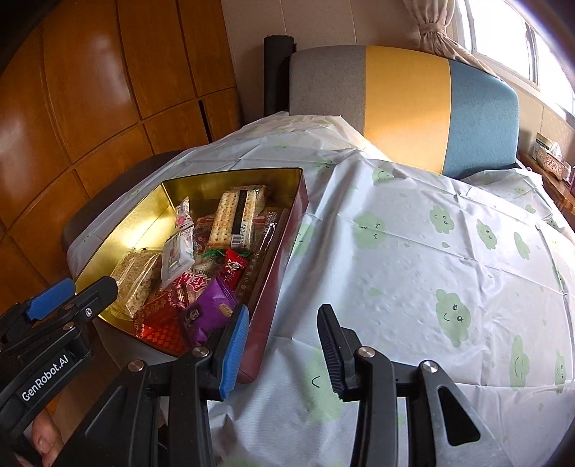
point (223, 413) range from camera (centimeters) = 14.3
point (226, 119) depth beyond point (266, 311) (centimeters) = 104.1
point (116, 267) or point (149, 373) farther away = point (116, 267)
point (424, 189) depth (from camera) (centimeters) = 32.5
